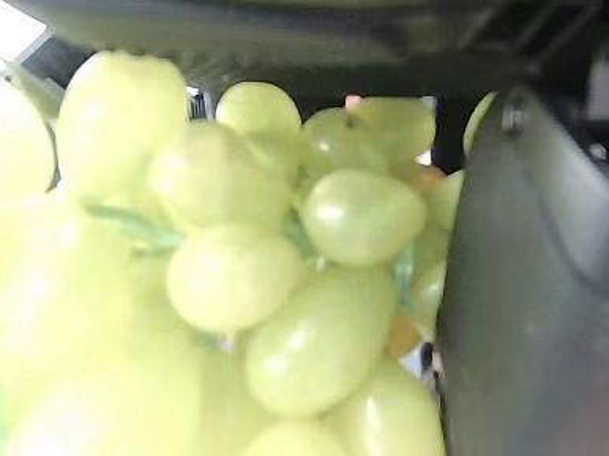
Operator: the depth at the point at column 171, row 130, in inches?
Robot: 3.1 in.
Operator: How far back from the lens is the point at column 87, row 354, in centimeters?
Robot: That's 7.3 cm.
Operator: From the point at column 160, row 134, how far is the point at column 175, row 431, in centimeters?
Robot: The distance is about 4.6 cm.
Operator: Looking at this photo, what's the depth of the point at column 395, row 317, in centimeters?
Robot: Depth: 8.6 cm.
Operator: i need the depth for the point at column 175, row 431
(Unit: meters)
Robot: Approximately 0.075 m.
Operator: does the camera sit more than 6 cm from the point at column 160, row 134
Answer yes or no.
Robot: Yes.
